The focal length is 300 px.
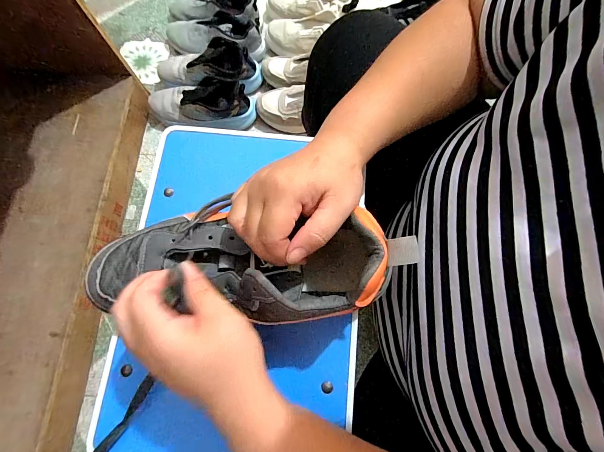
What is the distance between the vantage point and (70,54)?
656 millimetres

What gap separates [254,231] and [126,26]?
1087 mm

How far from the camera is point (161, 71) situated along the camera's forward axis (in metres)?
0.839

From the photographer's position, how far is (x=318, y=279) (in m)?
0.283

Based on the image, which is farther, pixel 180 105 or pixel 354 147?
pixel 180 105

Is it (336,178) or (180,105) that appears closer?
(336,178)

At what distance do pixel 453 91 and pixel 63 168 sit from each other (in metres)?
0.811

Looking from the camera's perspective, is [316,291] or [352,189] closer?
[352,189]

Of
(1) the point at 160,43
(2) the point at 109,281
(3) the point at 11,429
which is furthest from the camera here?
(1) the point at 160,43

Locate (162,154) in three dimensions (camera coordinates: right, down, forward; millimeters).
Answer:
(-167, -85, 359)

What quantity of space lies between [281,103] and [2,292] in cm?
74.1

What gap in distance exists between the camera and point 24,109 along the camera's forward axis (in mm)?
691

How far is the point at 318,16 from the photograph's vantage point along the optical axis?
813 mm

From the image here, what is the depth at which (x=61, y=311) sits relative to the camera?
618mm

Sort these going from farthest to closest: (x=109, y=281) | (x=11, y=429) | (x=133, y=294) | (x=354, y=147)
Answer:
(x=11, y=429) → (x=109, y=281) → (x=354, y=147) → (x=133, y=294)

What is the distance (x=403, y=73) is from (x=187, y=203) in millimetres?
277

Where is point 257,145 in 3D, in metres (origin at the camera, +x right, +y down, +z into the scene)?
(-0.052, -0.095, 0.353)

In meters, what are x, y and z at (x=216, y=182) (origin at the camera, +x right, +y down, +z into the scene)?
(-0.105, -0.054, 0.371)

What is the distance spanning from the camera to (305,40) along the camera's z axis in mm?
826

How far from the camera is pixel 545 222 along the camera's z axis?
190 millimetres

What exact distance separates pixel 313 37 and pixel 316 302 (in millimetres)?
818

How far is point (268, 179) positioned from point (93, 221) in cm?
63.7

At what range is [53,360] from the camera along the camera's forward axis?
0.603 m
